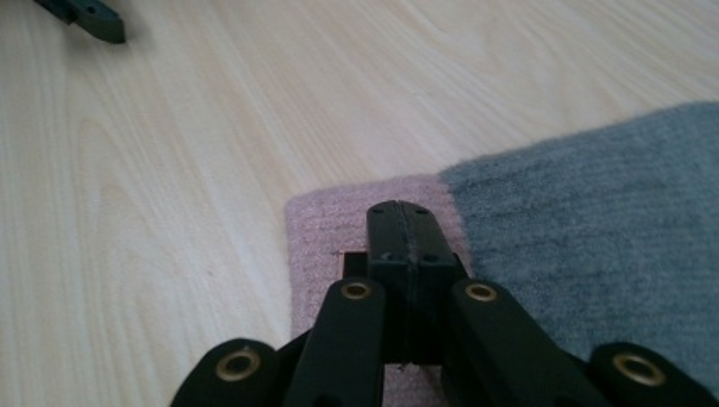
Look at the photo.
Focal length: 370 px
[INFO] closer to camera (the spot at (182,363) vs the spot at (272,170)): The spot at (182,363)
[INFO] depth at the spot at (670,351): 8.4 cm
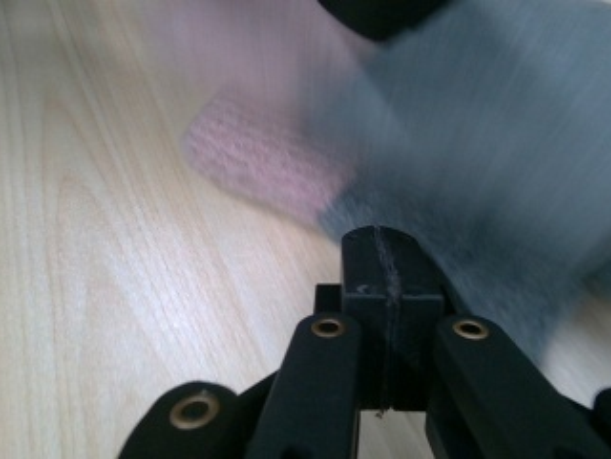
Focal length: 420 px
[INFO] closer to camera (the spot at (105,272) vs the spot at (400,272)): The spot at (400,272)
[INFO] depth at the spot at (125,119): 15.7 cm
